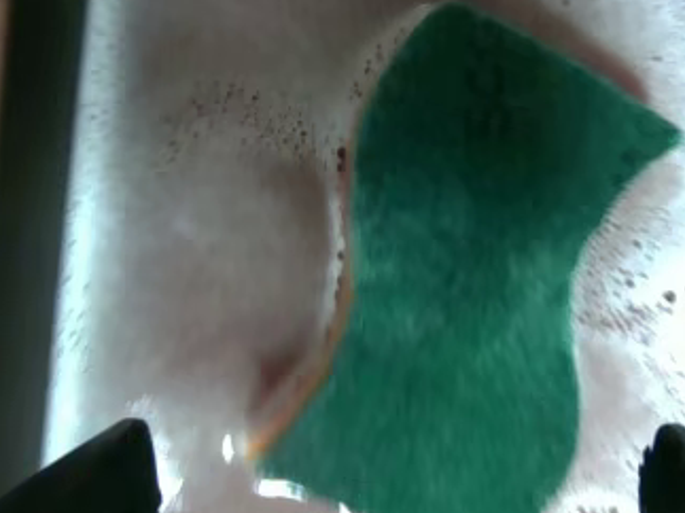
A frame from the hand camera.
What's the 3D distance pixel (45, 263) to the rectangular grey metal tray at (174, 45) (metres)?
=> 0.060 m
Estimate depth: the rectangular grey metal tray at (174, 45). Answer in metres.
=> 0.165 m
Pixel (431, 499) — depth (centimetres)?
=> 15.8 cm
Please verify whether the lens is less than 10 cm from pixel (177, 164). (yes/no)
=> no
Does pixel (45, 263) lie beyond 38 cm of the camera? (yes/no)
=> no
